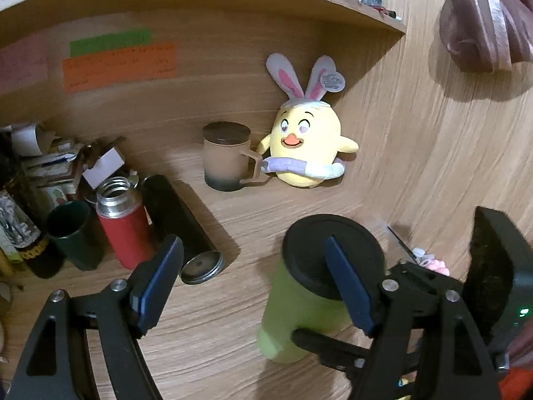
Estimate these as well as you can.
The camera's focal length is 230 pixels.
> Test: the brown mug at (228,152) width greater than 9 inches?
No
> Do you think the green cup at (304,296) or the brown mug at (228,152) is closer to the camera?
The green cup
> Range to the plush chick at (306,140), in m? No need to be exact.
Approximately 0.42 meters
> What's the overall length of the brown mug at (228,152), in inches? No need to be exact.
Approximately 5 inches
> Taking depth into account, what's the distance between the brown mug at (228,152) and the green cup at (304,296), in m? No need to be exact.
Approximately 0.33 meters
